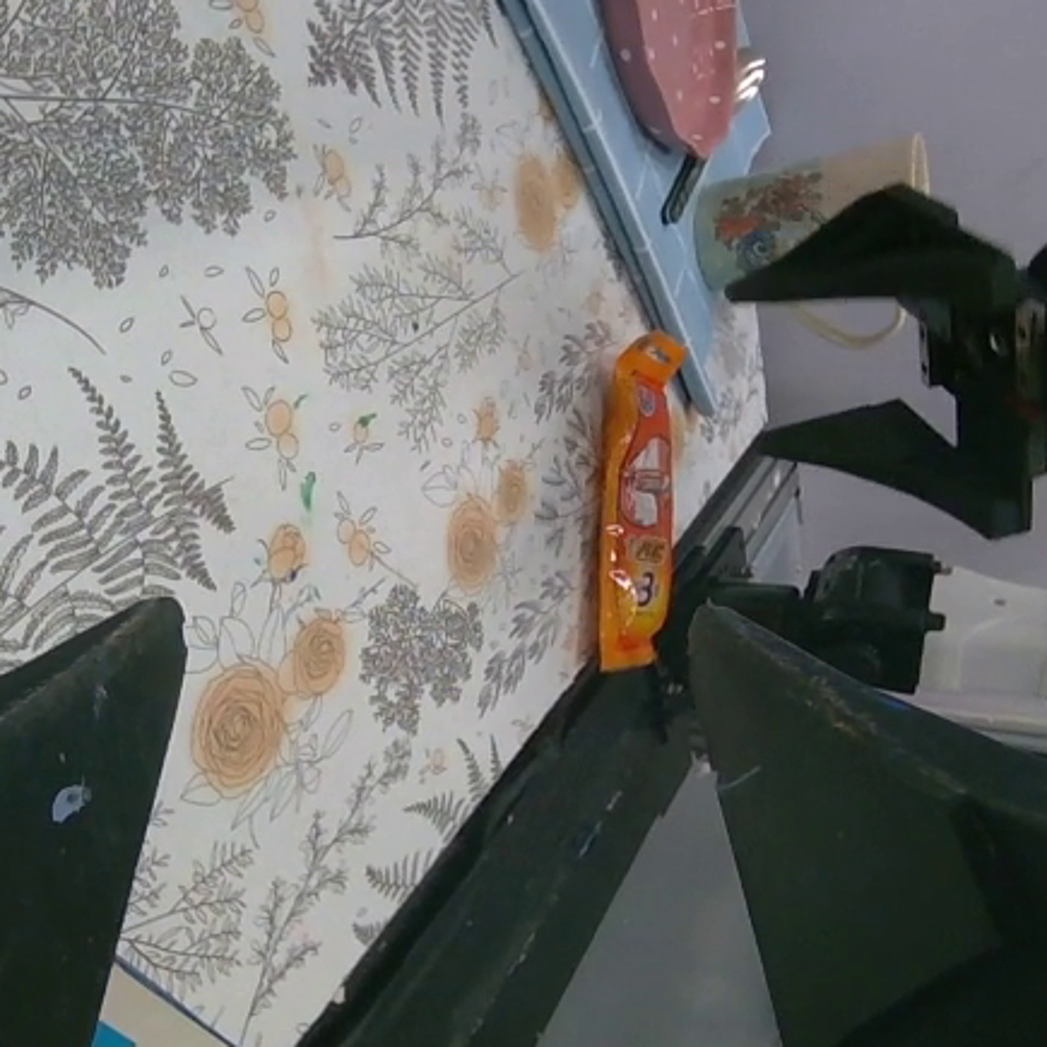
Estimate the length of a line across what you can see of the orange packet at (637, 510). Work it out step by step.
True span: about 17.9 cm
Endpoints: (629, 666), (647, 335)
Apparent span = sqrt((647 - 629)^2 + (666 - 335)^2) = 331 px
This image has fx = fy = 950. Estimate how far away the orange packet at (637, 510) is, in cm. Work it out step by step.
Distance from the camera = focal length * true span / apparent span = 950 * 17.9 / 331 = 51.4 cm
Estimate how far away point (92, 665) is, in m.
0.114
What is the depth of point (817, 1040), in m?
0.101
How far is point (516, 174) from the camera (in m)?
0.439
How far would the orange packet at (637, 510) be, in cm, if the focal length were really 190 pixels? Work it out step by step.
Distance from the camera = focal length * true span / apparent span = 190 * 17.9 / 331 = 10.3 cm
